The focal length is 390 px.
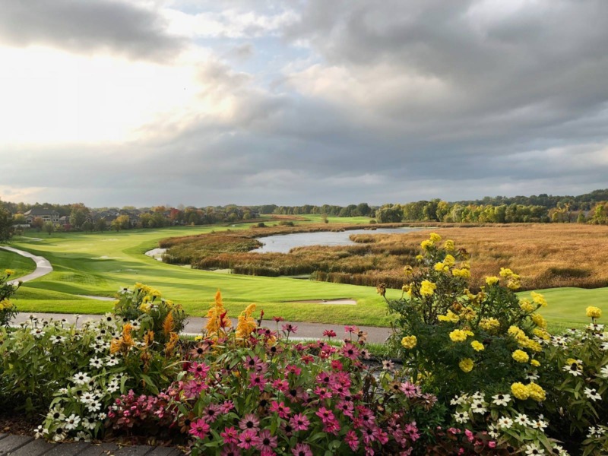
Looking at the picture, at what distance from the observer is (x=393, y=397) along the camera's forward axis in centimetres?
301

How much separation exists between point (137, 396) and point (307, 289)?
421 inches

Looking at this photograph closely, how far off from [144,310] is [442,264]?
359cm

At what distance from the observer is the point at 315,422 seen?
246 centimetres

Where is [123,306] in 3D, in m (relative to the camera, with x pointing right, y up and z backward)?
(-2.27, -0.99, -4.86)

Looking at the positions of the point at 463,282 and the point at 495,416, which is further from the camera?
the point at 463,282

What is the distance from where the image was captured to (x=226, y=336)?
11.0ft

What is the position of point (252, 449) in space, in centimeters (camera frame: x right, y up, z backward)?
(-32, -137, -240)

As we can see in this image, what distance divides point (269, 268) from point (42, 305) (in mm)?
11268

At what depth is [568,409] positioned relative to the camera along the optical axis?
9.75 ft

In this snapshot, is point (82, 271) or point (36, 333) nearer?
point (36, 333)

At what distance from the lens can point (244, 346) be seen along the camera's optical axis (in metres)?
3.27

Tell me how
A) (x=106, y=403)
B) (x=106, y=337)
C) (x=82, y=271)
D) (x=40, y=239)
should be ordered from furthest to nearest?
1. (x=40, y=239)
2. (x=82, y=271)
3. (x=106, y=337)
4. (x=106, y=403)

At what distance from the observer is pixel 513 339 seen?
125 inches

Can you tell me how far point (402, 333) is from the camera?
3.27 m

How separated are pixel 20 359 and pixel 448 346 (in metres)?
3.69

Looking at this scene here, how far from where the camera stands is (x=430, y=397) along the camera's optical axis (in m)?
2.82

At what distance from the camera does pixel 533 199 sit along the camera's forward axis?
29.0 meters

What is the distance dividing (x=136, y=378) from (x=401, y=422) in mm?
2378

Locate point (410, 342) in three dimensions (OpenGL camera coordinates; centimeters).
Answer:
(82, -89, -300)

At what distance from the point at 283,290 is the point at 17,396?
10.7 metres

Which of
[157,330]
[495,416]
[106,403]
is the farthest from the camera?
[157,330]

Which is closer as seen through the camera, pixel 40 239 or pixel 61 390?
pixel 61 390
